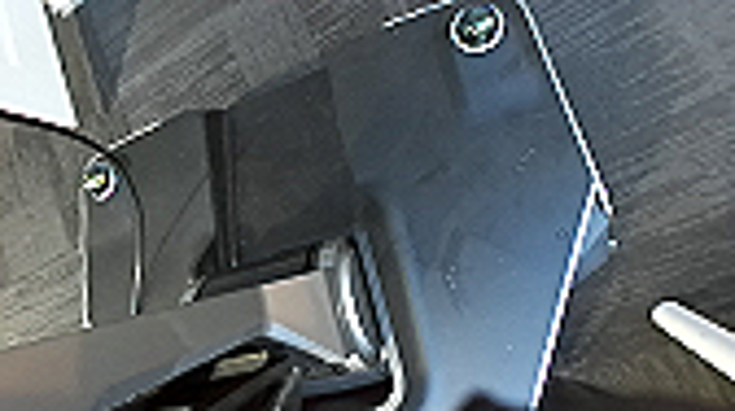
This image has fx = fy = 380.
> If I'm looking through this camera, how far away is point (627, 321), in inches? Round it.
It's roughly 22 inches from the lens.
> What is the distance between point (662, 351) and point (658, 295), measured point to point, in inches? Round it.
About 3 inches apart.
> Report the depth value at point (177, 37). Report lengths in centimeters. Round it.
It's 83 centimeters away.
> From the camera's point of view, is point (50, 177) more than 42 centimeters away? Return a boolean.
true
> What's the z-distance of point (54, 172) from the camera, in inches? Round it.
Close to 36 inches.
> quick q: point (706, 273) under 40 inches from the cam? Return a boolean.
true
